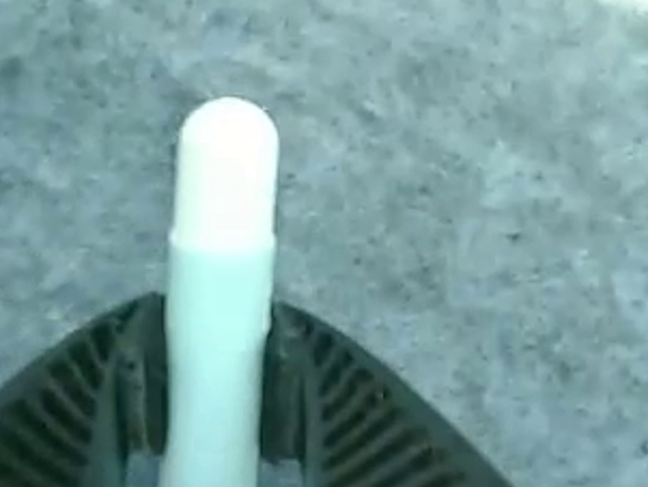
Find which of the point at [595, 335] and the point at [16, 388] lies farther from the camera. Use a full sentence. Of the point at [595, 335] and the point at [16, 388], the camera is farther from the point at [595, 335].
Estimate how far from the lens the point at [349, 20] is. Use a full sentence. The distance from the camera to the point at [349, 20] is 0.146 metres.
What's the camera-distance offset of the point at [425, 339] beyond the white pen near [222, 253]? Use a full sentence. From the viewpoint, the point at [425, 339] is farther than the white pen near [222, 253] by approximately 0.033 metres.
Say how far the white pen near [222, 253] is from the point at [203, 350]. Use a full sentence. A straight line from the white pen near [222, 253] to the point at [203, 350] would be 0.013 metres long.
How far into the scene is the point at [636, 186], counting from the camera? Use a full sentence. Looking through the camera, the point at [636, 186] is about 0.153 metres away.
